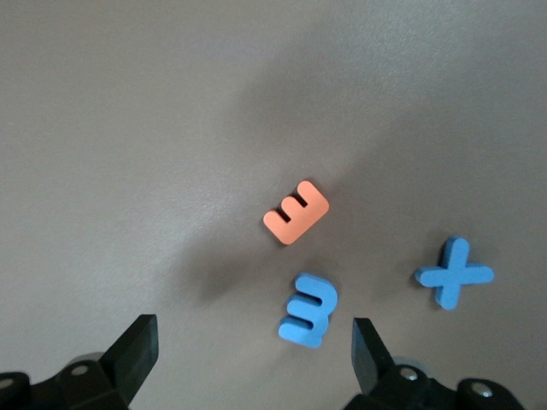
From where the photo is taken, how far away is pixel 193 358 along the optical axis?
0.190 m

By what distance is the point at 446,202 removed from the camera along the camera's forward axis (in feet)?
0.577

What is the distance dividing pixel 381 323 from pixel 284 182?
0.096m

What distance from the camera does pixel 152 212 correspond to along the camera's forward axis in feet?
0.594

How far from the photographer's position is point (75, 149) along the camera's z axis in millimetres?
179

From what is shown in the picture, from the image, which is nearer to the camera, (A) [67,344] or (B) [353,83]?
(B) [353,83]

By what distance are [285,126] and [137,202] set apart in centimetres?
9.0

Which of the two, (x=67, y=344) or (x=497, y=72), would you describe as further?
(x=67, y=344)

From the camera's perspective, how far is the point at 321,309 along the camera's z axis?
17.7cm

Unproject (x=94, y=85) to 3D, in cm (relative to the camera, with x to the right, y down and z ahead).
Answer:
(-9.7, -6.5, 17.5)

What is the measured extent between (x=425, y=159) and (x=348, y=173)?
41 mm

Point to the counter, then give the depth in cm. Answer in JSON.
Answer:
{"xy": [129, 127], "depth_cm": 17.6}

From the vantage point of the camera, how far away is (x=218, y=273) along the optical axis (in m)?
0.184

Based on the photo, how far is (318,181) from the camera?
0.579 ft

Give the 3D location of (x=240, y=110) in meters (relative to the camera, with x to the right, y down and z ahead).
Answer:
(-0.019, -0.051, 0.174)

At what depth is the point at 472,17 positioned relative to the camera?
165 mm

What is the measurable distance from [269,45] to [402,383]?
0.159m
